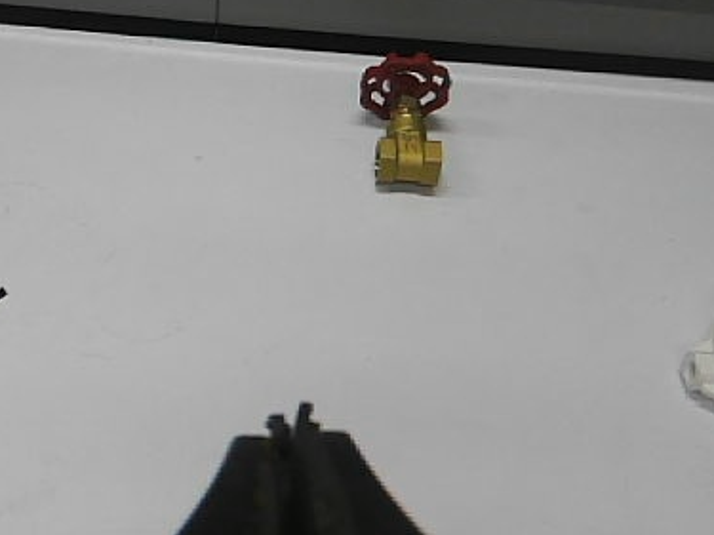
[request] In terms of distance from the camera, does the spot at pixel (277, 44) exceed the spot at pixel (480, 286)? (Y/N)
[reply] Y
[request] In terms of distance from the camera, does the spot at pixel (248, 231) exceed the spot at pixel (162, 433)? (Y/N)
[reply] Y
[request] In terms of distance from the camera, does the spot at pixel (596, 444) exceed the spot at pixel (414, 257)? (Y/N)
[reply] N
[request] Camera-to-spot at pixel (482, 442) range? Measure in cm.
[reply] Somewhere near 40.1 cm.
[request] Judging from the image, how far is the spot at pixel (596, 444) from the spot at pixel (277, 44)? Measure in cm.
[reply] That's roughly 32.8 cm.
